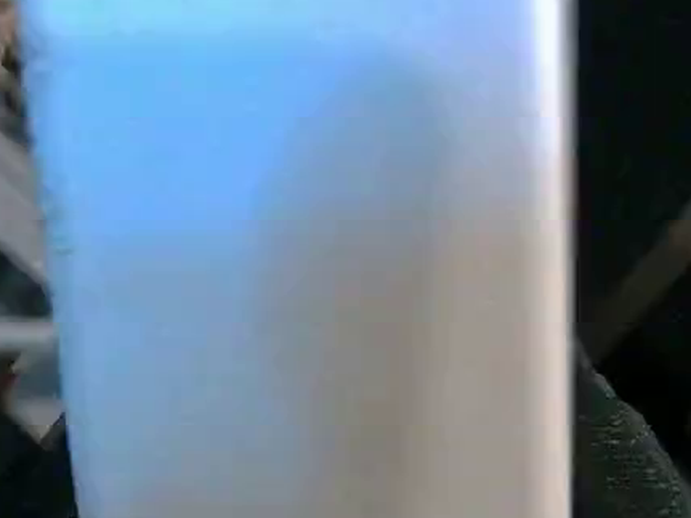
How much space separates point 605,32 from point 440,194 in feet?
2.015

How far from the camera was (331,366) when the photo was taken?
58 mm

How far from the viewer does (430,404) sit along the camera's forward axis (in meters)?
0.059

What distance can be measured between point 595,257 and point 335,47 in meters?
0.588

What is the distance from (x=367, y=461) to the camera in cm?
6.0

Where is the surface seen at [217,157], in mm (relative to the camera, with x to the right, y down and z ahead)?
(-11, -9, 54)

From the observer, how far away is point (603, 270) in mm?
597

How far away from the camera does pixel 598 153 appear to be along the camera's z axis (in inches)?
23.32

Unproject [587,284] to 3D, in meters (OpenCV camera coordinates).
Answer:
(0.220, 0.024, 0.598)

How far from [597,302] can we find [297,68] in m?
0.597

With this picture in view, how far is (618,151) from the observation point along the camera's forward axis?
592mm

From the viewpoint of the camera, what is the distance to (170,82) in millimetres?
54

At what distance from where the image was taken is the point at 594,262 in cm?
59.6

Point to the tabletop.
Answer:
(300, 289)

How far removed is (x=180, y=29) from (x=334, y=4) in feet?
0.044
